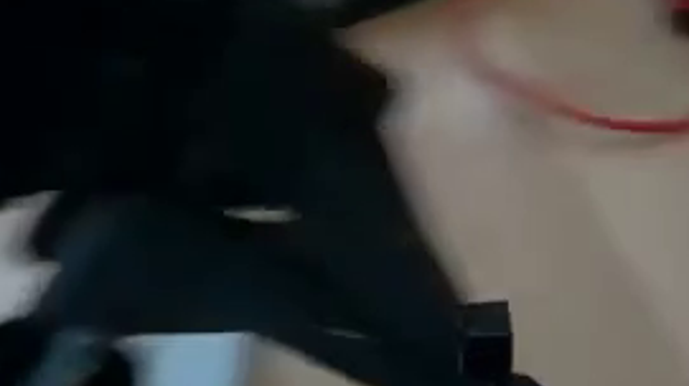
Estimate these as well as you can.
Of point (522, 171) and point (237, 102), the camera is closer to point (237, 102).
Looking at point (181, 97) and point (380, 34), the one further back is point (380, 34).
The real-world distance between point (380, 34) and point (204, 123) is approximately 34.7 cm.
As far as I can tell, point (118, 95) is 15.4 cm from the camera.
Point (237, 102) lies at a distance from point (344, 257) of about 3.3 cm.
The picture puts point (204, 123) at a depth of 14.9 cm.
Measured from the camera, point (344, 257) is 14.4 cm away.
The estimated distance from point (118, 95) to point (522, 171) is 21.9 cm.
